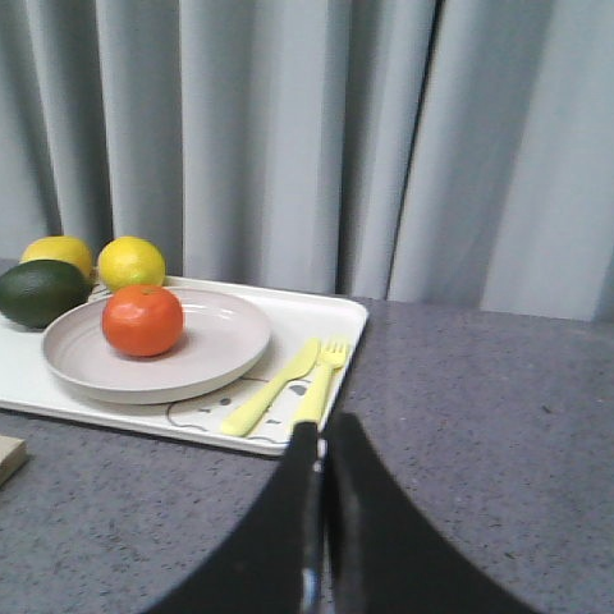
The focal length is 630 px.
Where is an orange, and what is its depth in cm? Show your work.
Pixel: (141, 322)
Edges: (101, 320), (183, 320)
Apparent size = 183 - 101 = 82 px
True size ~ 6.9 cm
Distance = focal length * true size / apparent size = 630 * 6.9 / 82 = 53.0 cm
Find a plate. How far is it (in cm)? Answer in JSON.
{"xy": [227, 338], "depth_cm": 61.5}
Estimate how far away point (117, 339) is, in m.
0.547
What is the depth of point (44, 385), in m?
0.527
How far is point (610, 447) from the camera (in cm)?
48.6
